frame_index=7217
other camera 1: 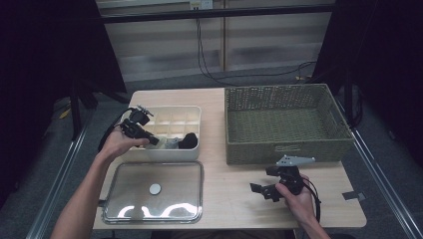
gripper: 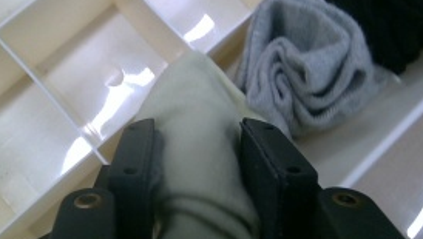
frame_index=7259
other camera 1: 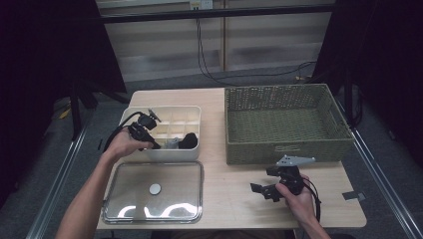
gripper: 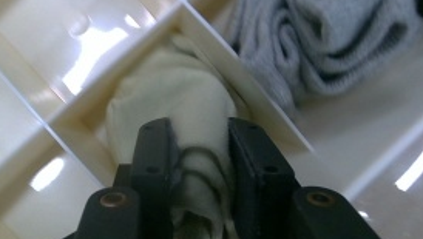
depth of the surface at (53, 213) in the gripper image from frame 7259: 0.14 m.
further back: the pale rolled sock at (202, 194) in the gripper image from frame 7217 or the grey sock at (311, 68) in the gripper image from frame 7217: The grey sock.
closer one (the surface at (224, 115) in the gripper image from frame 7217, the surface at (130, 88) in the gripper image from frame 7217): The surface at (224, 115) in the gripper image from frame 7217.
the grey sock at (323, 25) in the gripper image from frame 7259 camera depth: 0.09 m.
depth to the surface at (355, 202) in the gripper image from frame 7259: 0.17 m.
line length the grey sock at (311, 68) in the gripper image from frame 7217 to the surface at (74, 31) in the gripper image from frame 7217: 0.12 m.
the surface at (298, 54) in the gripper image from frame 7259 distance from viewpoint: 0.10 m.
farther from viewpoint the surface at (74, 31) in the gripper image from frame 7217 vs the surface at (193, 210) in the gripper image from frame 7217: The surface at (74, 31) in the gripper image from frame 7217.
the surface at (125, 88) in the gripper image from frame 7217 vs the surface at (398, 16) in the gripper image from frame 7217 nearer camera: The surface at (398, 16) in the gripper image from frame 7217.
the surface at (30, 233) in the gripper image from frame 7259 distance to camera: 0.14 m.
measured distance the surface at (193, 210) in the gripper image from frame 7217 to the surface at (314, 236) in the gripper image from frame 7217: 0.03 m.
